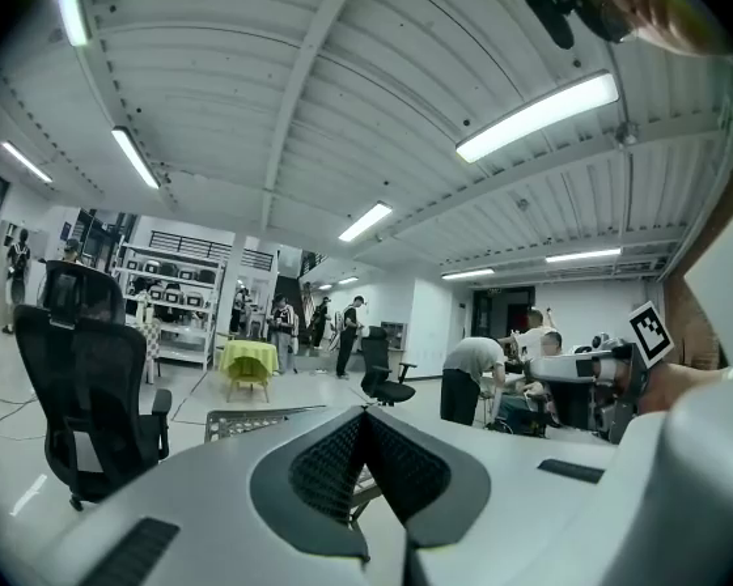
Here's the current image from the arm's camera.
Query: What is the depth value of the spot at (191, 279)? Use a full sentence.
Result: The distance from the camera to the spot at (191, 279) is 2765 millimeters.
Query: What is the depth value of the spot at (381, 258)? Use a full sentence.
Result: The distance from the camera to the spot at (381, 258) is 4953 millimeters.
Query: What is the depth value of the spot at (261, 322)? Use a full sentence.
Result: The distance from the camera to the spot at (261, 322) is 5884 millimeters.
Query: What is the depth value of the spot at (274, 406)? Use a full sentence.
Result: The distance from the camera to the spot at (274, 406) is 2087 millimeters.
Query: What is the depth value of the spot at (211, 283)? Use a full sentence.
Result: The distance from the camera to the spot at (211, 283) is 2889 millimeters.
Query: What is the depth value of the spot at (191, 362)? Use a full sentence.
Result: The distance from the camera to the spot at (191, 362) is 2724 millimeters.
